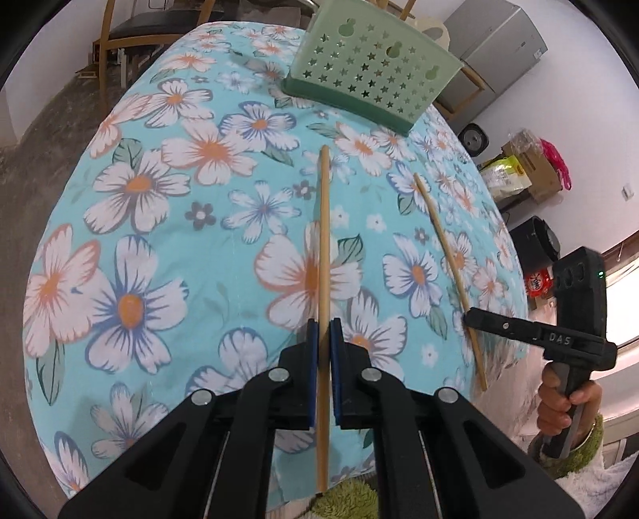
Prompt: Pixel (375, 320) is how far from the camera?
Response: 6.0 inches

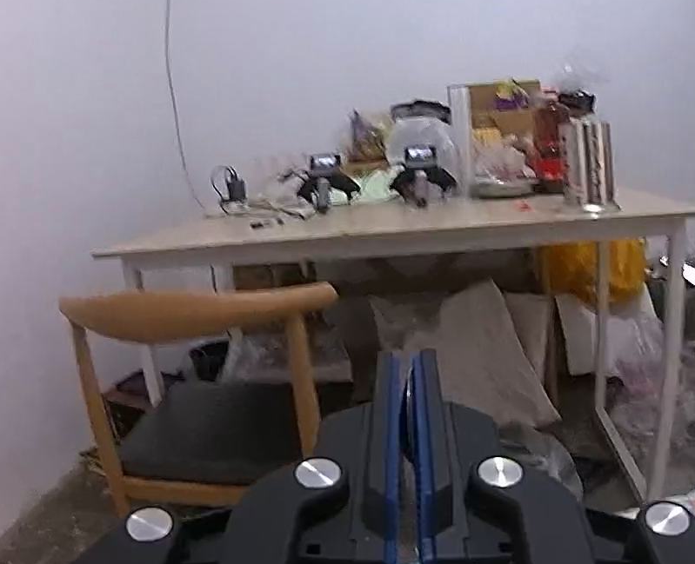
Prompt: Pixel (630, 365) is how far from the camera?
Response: 60.1 inches

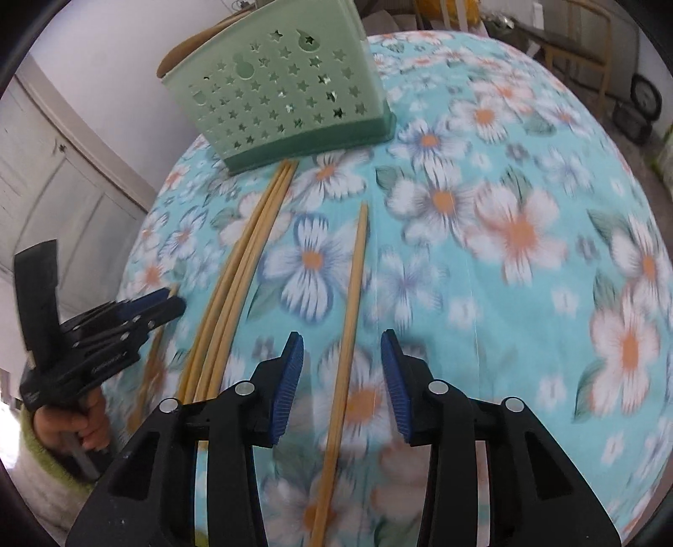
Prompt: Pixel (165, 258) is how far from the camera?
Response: 8.9 inches

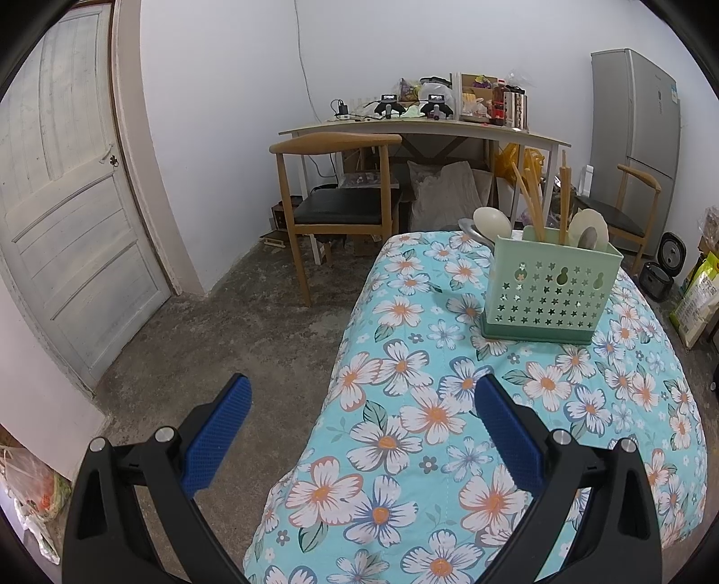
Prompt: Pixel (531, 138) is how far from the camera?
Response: 30.0 inches

